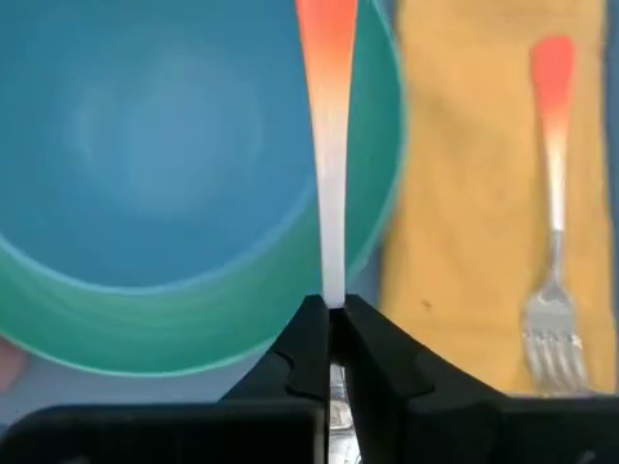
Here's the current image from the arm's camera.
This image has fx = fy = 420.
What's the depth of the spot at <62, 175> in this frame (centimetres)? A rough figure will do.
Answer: 22cm
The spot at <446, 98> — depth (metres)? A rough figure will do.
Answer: 0.24m
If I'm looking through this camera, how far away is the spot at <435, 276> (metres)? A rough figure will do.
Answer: 0.22m
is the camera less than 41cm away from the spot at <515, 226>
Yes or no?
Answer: Yes
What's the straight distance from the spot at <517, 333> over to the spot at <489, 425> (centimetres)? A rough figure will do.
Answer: 22cm
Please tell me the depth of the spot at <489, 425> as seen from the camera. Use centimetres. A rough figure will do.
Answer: 4cm
